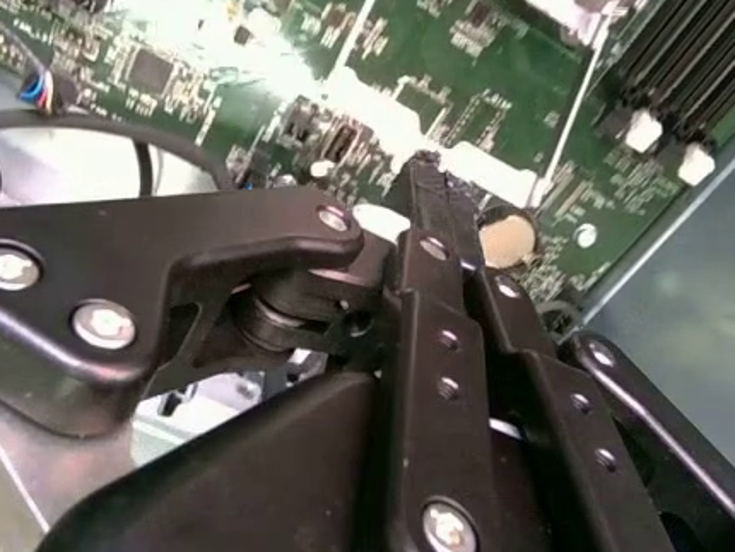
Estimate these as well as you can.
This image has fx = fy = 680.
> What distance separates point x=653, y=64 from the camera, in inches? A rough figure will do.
8in
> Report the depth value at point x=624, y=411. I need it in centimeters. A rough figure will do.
11cm
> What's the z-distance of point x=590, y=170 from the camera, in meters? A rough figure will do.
0.21m
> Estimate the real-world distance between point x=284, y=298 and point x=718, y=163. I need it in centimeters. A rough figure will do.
16cm
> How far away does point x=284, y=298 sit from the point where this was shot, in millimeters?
114mm
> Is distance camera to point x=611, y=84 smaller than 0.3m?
yes
